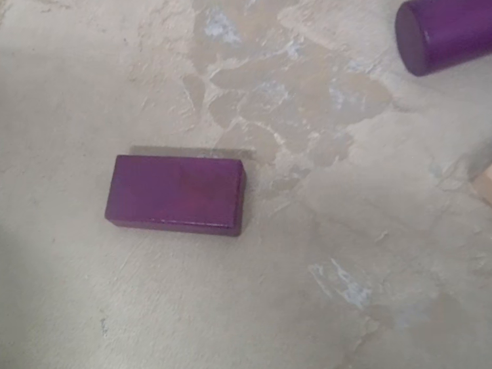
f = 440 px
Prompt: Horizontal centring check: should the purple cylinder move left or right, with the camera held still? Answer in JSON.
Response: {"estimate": "left"}

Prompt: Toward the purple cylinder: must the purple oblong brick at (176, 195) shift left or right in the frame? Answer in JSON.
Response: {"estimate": "right"}

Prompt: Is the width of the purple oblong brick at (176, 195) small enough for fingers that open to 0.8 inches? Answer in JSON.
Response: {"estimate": false}

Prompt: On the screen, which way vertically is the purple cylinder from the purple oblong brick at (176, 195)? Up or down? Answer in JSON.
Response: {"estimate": "up"}

